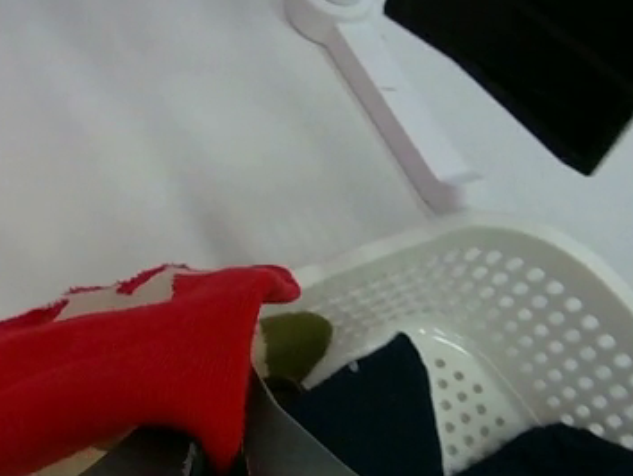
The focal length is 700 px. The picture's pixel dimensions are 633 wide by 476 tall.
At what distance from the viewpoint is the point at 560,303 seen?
365 mm

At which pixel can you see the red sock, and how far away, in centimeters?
(88, 378), 9.8 centimeters

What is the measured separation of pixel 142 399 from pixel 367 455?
19.8 centimetres

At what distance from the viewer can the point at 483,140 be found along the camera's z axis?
1.675 feet

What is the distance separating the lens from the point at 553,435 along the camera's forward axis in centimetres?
35.6

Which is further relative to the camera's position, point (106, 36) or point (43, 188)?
point (106, 36)

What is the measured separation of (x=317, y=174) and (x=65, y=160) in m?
0.153

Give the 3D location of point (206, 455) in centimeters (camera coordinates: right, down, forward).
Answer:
(-1.4, 2.8, 8.9)

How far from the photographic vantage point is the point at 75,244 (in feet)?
1.193

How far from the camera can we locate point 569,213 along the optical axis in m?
0.498

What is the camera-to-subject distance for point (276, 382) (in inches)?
11.48

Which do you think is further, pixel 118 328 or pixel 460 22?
pixel 460 22

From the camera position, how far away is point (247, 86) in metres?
0.466

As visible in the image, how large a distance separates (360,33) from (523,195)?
15.6 cm

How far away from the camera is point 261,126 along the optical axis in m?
0.452

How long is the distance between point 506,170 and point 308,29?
0.169m

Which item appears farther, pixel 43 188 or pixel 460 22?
pixel 43 188

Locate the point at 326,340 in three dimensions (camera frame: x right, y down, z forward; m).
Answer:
(0.004, 0.047, 0.324)
